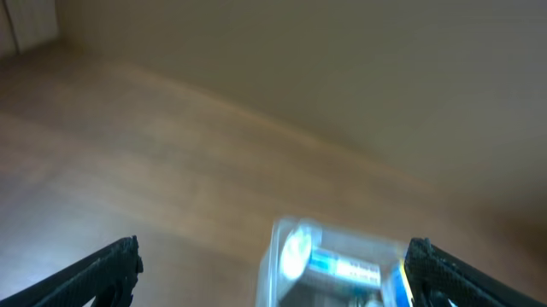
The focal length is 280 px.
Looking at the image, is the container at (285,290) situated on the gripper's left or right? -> The answer is right.
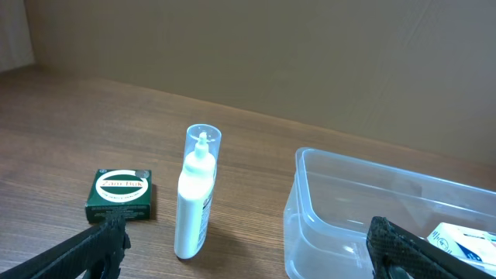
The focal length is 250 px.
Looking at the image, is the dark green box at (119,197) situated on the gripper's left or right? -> The answer is left.
